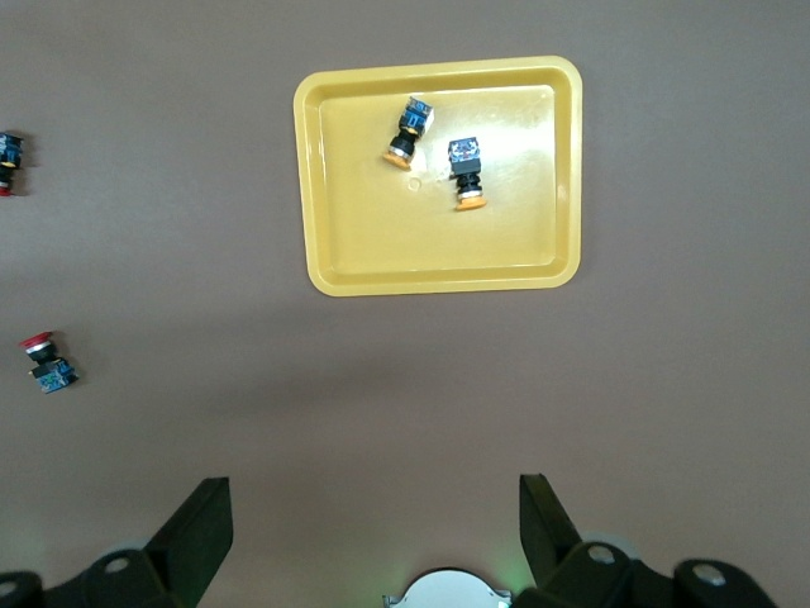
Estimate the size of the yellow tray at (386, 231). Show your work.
True span ≈ 33.1 cm
Edges: (301, 182), (580, 170)
Span in pixels = sqrt((580 - 301)^2 + (182 - 170)^2) = 279 px
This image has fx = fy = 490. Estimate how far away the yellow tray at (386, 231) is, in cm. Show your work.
Depth = focal length * true span / span in pixels = 490 * 33.1 / 279 = 58.1 cm
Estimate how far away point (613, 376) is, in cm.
63.6
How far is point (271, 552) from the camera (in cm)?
72.3
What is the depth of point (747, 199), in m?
0.582
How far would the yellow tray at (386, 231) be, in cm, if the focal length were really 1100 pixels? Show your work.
Depth = focal length * true span / span in pixels = 1100 * 33.1 / 279 = 130.5 cm
